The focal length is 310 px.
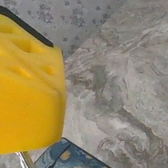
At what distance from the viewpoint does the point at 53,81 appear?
8.5 cm

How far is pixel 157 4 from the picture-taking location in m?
0.66

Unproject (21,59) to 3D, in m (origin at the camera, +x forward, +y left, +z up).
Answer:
(0.089, 0.018, 0.007)

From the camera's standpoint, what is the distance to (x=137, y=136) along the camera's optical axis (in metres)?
0.42

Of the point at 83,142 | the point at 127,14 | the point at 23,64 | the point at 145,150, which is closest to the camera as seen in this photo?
the point at 23,64

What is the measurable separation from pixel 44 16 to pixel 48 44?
0.66 m

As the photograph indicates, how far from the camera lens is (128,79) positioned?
0.53 meters

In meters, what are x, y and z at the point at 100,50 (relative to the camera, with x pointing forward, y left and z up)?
(0.661, -0.033, 0.069)

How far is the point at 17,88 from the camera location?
0.252ft

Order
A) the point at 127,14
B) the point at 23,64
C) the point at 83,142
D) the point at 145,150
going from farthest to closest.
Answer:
the point at 127,14, the point at 83,142, the point at 145,150, the point at 23,64

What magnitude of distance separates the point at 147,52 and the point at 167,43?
0.116 feet

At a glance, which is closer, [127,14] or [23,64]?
[23,64]

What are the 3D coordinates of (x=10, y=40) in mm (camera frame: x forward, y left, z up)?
(100, 24, 14)

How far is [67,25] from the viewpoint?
2.575 feet

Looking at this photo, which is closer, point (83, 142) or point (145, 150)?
point (145, 150)

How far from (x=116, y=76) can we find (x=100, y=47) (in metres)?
0.13

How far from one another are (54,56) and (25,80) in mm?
27

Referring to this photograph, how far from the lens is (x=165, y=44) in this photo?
545 mm

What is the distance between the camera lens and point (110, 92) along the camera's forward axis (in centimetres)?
53.4

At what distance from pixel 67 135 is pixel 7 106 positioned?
44.4 cm

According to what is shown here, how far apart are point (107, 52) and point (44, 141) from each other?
1.859 feet

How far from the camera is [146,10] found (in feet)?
2.20
